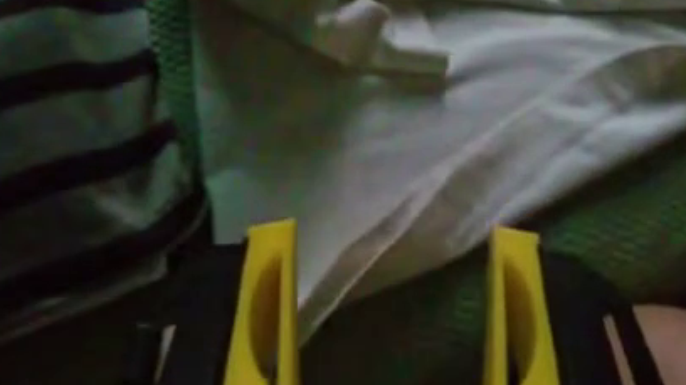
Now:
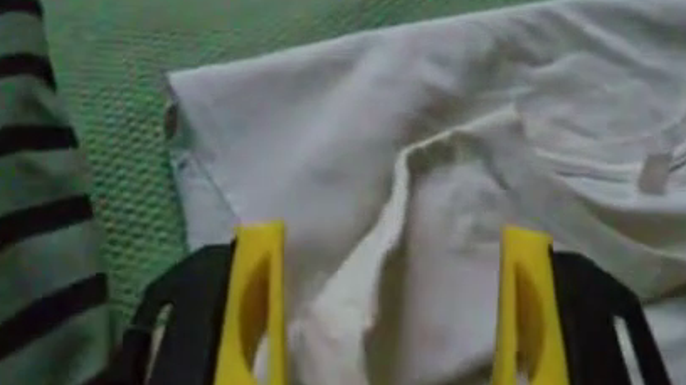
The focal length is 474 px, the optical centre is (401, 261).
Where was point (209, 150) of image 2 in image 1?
out of view
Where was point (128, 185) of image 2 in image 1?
out of view
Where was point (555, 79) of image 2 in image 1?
out of view
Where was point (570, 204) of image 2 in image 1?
out of view
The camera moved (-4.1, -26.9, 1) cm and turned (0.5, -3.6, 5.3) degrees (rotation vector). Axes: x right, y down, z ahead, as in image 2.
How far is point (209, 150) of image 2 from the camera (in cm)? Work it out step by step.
Match in image 1: out of view, so can't triangulate
Depth ≈ 30.0 cm
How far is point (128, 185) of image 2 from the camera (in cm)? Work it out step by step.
Match in image 1: out of view, so can't triangulate
Depth ≈ 31.1 cm
